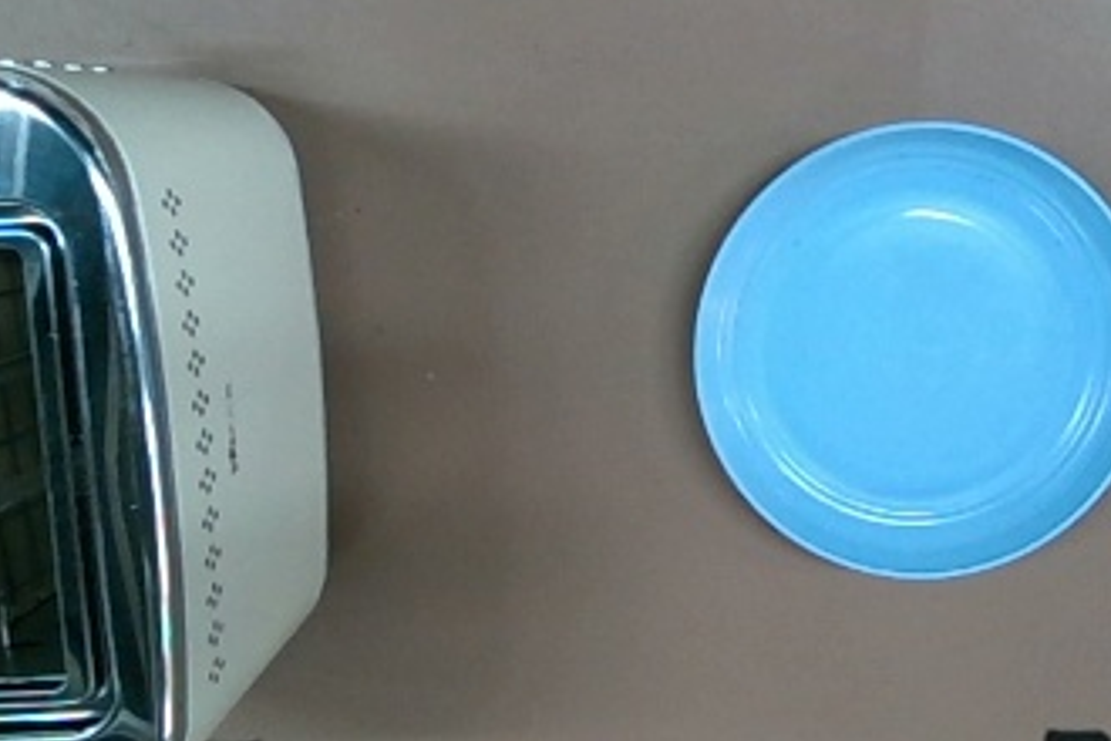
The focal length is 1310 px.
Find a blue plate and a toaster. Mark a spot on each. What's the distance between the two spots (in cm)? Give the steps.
Blue plate: pixel (927, 318), depth ≈ 57.2 cm
Toaster: pixel (58, 250), depth ≈ 38.7 cm
Difference across the image ≈ 28.5 cm
Depth difference = 57.2 − 38.7 = 18.5 cm
Straight-line distance = √(difference across the image² + depth difference²) = √(28.5² + 18.5²) = 34.0 cm
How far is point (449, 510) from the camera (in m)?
0.582
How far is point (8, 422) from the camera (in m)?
0.426
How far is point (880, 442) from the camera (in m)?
0.577
